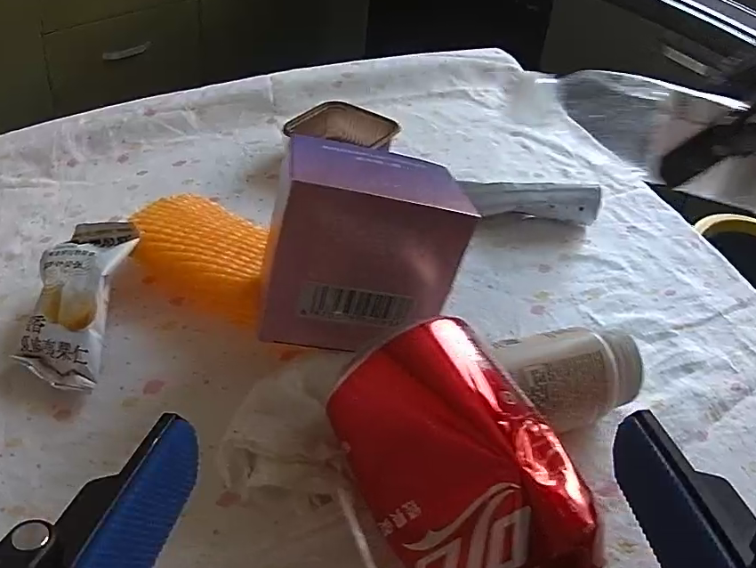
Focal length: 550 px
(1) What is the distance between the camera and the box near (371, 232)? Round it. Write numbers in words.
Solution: Twenty-one centimetres.
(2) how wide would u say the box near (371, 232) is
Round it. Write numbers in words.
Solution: Eight centimetres.
